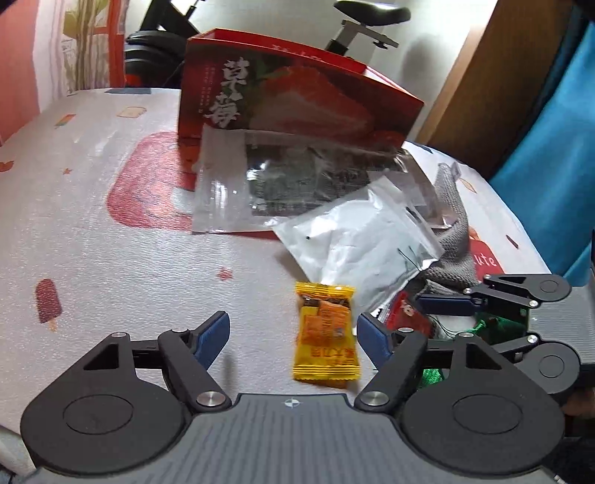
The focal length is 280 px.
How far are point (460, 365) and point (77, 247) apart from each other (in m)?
0.25

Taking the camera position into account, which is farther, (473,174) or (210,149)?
(473,174)

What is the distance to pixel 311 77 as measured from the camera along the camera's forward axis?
0.28m

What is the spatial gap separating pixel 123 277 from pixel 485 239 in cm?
48.4

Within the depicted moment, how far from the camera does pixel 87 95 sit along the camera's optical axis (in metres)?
0.35

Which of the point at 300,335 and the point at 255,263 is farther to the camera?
the point at 255,263

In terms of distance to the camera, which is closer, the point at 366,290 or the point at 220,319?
the point at 220,319

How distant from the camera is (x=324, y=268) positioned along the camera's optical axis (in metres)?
0.22

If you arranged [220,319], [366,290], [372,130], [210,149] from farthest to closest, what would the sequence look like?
1. [372,130]
2. [210,149]
3. [366,290]
4. [220,319]

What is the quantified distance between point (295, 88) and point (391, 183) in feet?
0.51

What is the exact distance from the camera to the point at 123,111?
331mm

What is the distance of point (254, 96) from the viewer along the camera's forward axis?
286 millimetres

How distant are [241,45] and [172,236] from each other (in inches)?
8.47

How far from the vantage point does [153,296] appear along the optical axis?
0.17 meters

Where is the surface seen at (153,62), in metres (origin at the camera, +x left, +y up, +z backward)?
(0.434, 0.586, -0.634)

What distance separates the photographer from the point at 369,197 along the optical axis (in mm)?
281

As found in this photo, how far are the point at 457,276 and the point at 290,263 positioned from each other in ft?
0.56

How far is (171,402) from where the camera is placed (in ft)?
0.18

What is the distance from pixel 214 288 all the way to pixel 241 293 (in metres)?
0.02

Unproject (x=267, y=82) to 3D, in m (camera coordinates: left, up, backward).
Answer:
(0.030, 0.192, -0.274)

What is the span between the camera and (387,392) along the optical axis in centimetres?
6.2

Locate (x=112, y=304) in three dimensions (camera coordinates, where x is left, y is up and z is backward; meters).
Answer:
(0.124, -0.036, -0.159)

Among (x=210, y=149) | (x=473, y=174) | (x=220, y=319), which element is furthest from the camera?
(x=473, y=174)
